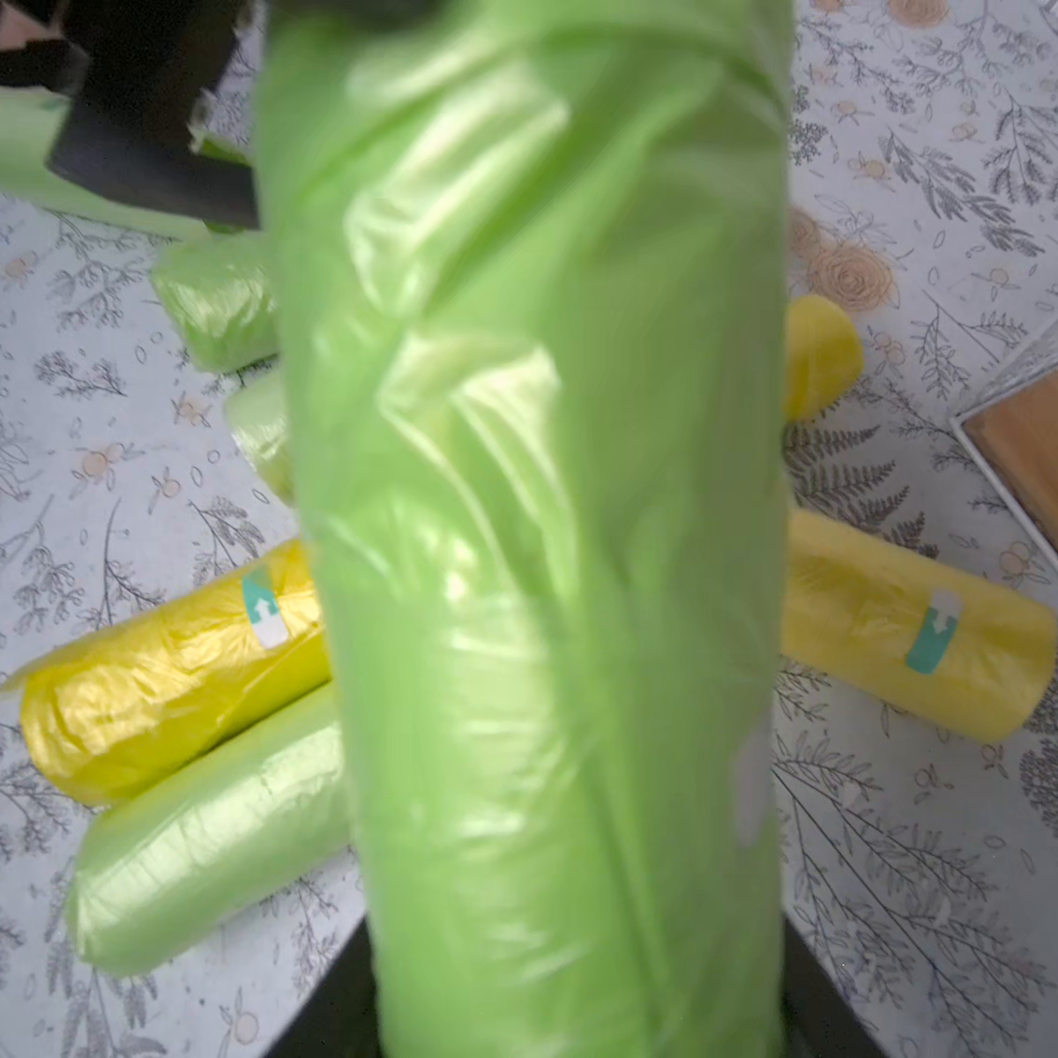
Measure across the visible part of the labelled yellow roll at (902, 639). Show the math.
Physical size ~ 4.9 cm
Edge pixels: (879, 696), (935, 562)
Size in pixels = sqrt((935 - 879)**2 + (696 - 562)**2) = 145 px
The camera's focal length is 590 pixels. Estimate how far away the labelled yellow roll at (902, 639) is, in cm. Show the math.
Distance from the camera = focal length * physical size / size in pixels = 590 * 4.9 / 145 = 19.9 cm
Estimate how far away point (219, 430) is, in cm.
29.0
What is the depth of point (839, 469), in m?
0.275
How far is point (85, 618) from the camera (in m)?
0.260
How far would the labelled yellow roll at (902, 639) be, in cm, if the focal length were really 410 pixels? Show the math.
Distance from the camera = focal length * physical size / size in pixels = 410 * 4.9 / 145 = 13.9 cm
